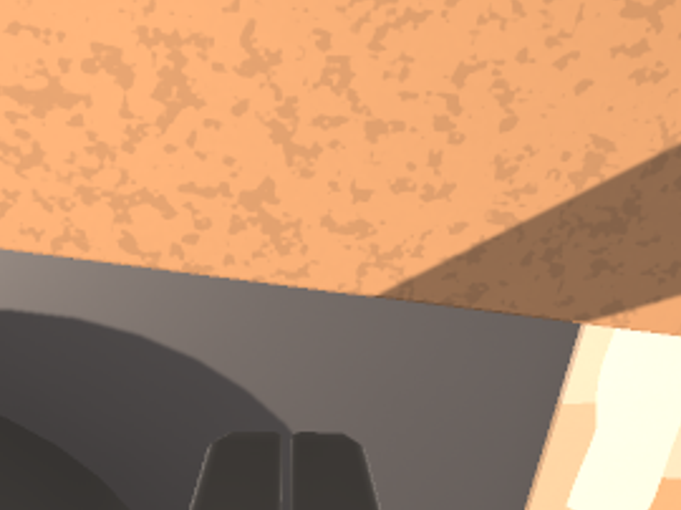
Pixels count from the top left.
(1) Camera-to-surface at (102, 453) range, in centimetres?
Solution: about 16.1 centimetres
(2) how far the surface at (97, 236) from the surface at (21, 49)
[centimetres]
Solution: about 1.8 centimetres
(3) What is the distance between the camera and the surface at (520, 79), in centimetres?
Solution: about 8.1 centimetres
(4) Quick one: depth of the surface at (97, 236), in centimetres?
Solution: about 8.6 centimetres
(5) In this picture, how far from the camera is the surface at (639, 21), in centimetres?
Solution: about 7.9 centimetres
(6) Please verify whether the lens is less than 20 centimetres from the surface at (197, 119). Reply YES or NO.
Solution: YES
(7) Is the camera more than 22 centimetres away from the surface at (225, 256)? Reply YES or NO.
Solution: NO
(8) How far is the surface at (21, 49) from me, looking through this camera, in centimetres?
Solution: about 7.7 centimetres
